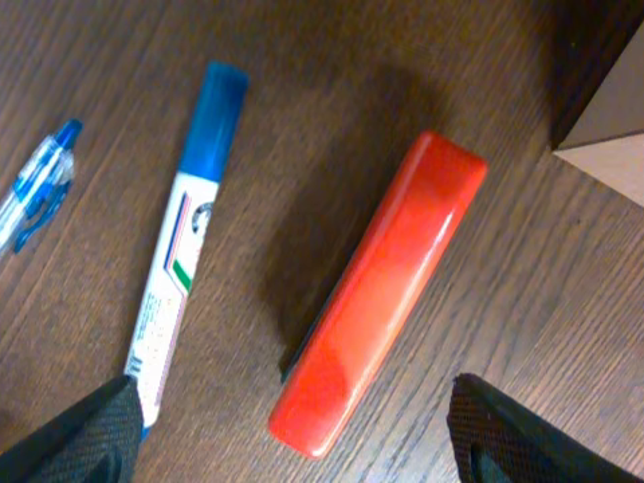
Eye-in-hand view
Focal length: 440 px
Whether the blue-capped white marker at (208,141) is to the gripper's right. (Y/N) N
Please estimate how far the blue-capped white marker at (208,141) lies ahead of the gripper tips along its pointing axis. 7.6cm
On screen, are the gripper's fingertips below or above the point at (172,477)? above
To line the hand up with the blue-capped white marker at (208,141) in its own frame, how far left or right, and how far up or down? left 3.0cm, then up 3.8cm
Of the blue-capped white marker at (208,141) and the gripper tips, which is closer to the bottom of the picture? the gripper tips
